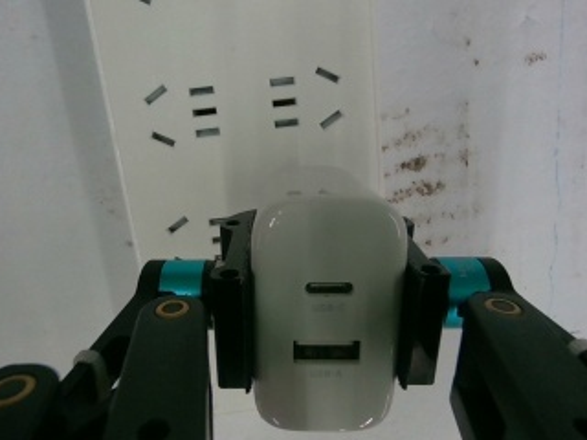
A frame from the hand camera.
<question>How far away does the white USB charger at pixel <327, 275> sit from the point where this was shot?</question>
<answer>79 mm.</answer>
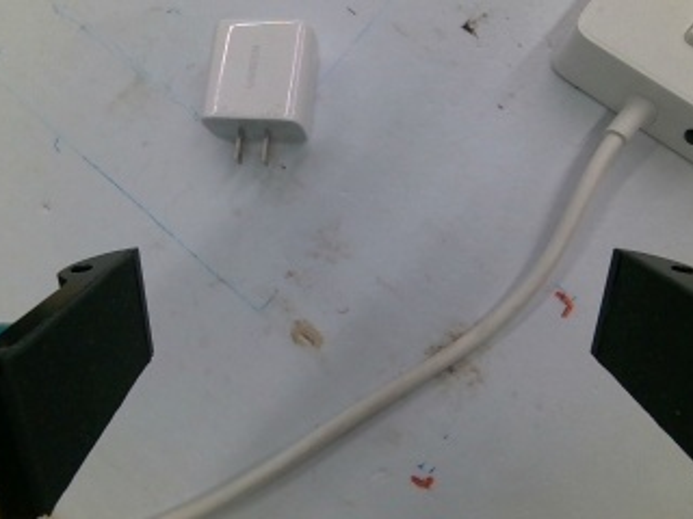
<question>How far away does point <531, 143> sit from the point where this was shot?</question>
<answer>216 mm.</answer>
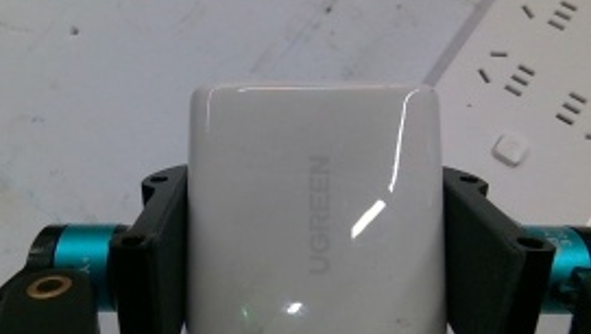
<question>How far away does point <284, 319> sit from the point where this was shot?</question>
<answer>88 mm.</answer>
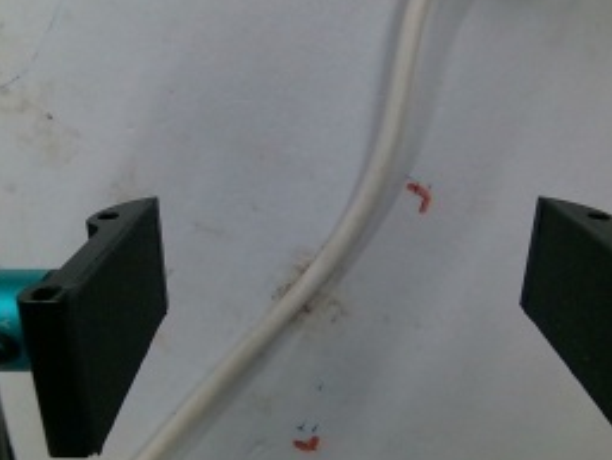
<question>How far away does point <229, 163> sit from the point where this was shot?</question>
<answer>188 mm.</answer>
